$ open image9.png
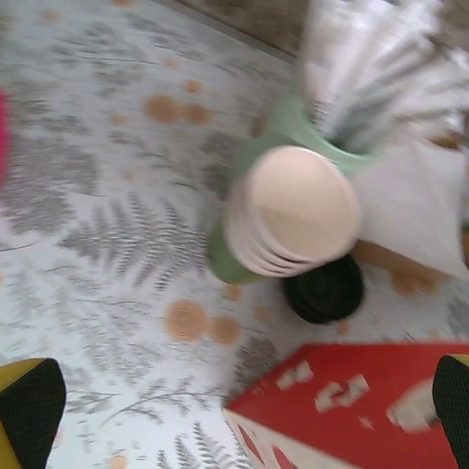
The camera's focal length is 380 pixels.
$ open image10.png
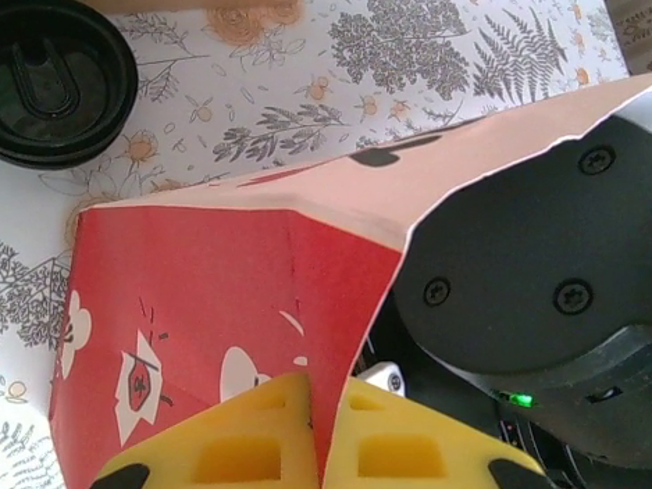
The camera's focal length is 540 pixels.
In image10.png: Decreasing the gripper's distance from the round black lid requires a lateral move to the left.
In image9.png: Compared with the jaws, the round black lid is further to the right in the image.
